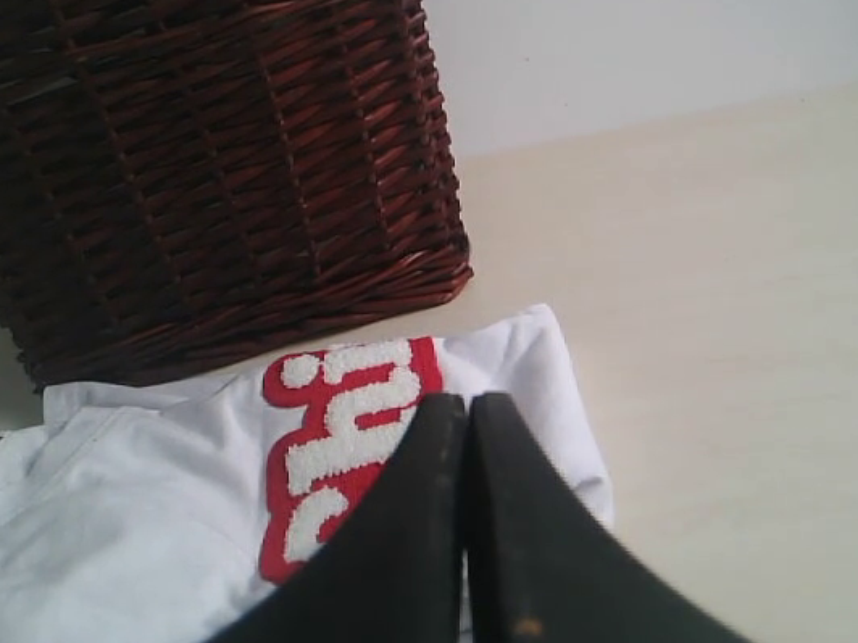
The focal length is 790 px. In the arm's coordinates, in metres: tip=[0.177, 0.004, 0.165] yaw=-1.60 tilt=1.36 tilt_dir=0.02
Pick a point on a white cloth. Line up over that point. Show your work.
White cloth: pixel (136, 519)
Where the gripper would land: below the image
Offset right in the image ~ -0.176 m
Offset up in the image ~ 0.142 m
Image right, in the arm's axes = (cos(yaw), sin(yaw)) = (cos(-1.60), sin(-1.60)) = (-0.029, -1.000)
Image up, in the arm's axes = (-sin(yaw), cos(yaw)) = (1.000, -0.029)
Move = offset right * image right + offset up * image up = -0.176 * (-0.029, -1.000) + 0.142 * (1.000, -0.029) = (0.147, 0.172) m
Target = tip + move = (0.177, 0.004) + (0.147, 0.172) = (0.324, 0.176) m
Distance to move = sqrt(0.147**2 + 0.172**2) = 0.226 m
Lined up to begin with (within 0.02 m)? 0.226 >= 0.02, so no
